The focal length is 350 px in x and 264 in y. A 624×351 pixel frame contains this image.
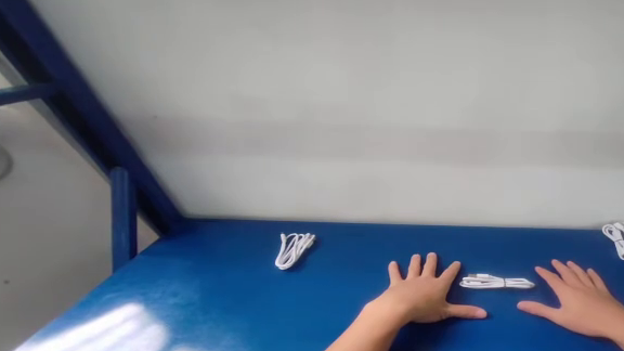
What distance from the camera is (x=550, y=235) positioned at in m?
0.49

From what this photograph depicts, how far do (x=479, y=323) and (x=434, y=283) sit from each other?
0.280 ft

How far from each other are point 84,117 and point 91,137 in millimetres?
38

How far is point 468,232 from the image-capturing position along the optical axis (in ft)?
1.78

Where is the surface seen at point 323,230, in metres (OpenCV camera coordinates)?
(0.019, 0.125, 0.621)

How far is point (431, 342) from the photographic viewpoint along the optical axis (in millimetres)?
350

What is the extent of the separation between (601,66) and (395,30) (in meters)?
0.26

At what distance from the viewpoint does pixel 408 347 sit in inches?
13.80

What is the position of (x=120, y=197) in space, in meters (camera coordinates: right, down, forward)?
(-0.279, 0.054, 0.701)

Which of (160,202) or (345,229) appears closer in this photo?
(345,229)

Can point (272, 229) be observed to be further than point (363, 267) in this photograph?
Yes

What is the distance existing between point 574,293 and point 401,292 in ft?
0.76

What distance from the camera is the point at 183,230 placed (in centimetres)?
72.3

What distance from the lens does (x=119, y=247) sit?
70.0 centimetres

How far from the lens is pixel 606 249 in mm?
431

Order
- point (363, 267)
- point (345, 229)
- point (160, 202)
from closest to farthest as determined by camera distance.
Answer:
point (363, 267) < point (345, 229) < point (160, 202)

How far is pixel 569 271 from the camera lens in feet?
1.29

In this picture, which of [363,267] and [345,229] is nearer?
[363,267]

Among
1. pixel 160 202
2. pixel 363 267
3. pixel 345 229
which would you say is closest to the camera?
pixel 363 267

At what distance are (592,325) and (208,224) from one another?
645 millimetres

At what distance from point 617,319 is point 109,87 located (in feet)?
2.52

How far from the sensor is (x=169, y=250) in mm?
678

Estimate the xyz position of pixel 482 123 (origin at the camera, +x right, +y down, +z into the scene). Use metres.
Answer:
(0.220, -0.097, 0.437)
